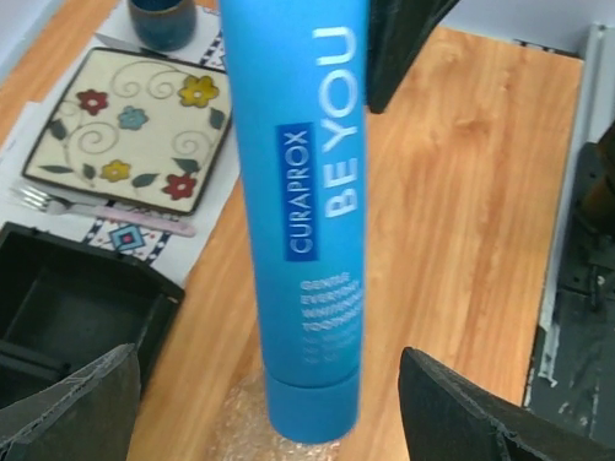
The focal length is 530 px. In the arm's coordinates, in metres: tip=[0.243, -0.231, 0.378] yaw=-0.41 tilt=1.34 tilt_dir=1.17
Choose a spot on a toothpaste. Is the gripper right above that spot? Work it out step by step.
Toothpaste: pixel (309, 206)
Where the gripper would land: (267, 358)
Error right in the picture ≈ 0.012 m
Error up in the picture ≈ 0.023 m
Picture right, in the arm's axes = (cos(yaw), sin(yaw)) = (cos(-0.41), sin(-0.41)) = (0.917, -0.399)
Picture up, in the arm's axes = (-sin(yaw), cos(yaw)) = (0.399, 0.917)
Move = error right × picture right + error up × picture up = 0.012 × (0.917, -0.399) + 0.023 × (0.399, 0.917) = (0.020, 0.016) m
New position = tip + move = (0.243, -0.231) + (0.020, 0.016) = (0.263, -0.215) m
Distance to move = √(0.020² + 0.016²) = 0.026 m
Lined up (within 0.02 m)? 0.026 ≥ 0.02, so no
